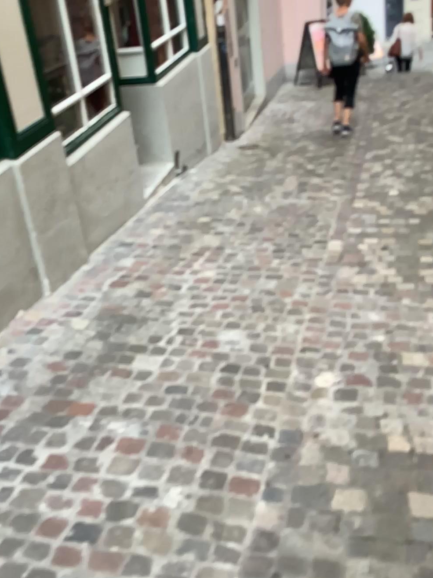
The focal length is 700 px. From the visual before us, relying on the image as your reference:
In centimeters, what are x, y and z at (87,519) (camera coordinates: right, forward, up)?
(-39, 217, -70)

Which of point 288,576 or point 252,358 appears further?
point 252,358

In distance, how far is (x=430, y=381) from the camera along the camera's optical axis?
2788mm

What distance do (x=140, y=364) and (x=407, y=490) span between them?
4.16ft

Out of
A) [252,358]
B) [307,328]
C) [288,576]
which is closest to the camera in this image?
[288,576]

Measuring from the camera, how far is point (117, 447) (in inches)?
98.5

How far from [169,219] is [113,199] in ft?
1.41

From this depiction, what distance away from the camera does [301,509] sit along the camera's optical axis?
2178mm

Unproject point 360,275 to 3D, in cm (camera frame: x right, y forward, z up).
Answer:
(78, 381, 7)

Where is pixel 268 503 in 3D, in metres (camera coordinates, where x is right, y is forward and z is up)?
(0.16, 2.21, -0.66)

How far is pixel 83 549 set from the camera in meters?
2.06

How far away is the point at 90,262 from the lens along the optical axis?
4.22 m

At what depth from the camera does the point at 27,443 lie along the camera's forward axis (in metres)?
2.53

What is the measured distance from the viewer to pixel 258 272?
12.9 ft

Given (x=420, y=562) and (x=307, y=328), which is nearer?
(x=420, y=562)

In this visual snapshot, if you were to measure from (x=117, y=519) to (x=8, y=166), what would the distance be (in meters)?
1.91

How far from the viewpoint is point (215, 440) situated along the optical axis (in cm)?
252

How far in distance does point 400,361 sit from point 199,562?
4.36ft

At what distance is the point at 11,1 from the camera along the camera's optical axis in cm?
329

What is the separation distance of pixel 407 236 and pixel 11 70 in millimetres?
2505

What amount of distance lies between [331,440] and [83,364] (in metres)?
1.16

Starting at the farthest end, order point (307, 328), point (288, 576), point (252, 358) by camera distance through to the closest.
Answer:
point (307, 328) > point (252, 358) > point (288, 576)
